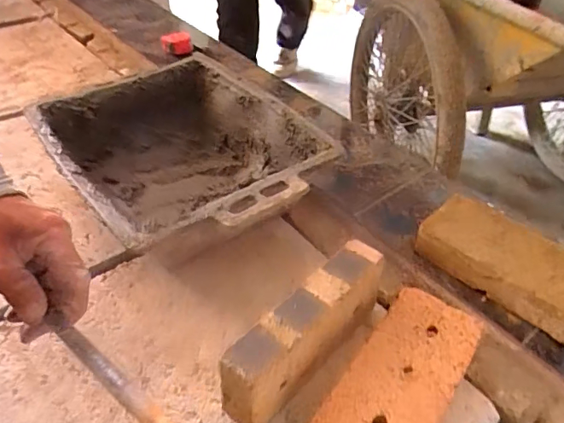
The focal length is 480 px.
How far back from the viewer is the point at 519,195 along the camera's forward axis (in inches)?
69.46

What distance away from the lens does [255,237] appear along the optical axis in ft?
2.659

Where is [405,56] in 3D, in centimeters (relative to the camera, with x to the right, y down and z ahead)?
(33.2, -41.6, 127.8)

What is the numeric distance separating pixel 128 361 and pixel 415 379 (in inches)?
13.73

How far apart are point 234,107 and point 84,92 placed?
0.265 m

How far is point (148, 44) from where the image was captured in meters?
1.173

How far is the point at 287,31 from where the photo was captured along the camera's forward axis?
2.001 metres

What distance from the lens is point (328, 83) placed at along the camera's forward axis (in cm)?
205.9

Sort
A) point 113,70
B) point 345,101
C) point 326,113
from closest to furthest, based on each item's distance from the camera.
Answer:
point 326,113
point 113,70
point 345,101

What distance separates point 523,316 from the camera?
24.28 inches

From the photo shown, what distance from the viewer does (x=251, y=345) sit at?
500 millimetres

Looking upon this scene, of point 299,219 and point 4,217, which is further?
point 299,219

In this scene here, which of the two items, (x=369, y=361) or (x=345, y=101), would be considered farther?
(x=345, y=101)

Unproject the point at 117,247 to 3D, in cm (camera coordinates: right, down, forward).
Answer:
(-25.2, 5.5, 74.3)

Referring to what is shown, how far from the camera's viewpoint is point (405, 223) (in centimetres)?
75.1

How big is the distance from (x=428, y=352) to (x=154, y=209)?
0.499 meters

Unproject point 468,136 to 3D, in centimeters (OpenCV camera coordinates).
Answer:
(77.6, -31.4, 197.0)

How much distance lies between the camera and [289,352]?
49.1 cm

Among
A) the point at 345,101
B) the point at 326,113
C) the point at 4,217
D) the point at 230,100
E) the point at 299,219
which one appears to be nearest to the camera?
the point at 4,217

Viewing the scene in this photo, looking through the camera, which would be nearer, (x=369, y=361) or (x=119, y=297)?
(x=369, y=361)

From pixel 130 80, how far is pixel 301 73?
1417 mm

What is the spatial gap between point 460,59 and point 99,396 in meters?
1.080

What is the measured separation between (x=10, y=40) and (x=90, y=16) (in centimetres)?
22.4
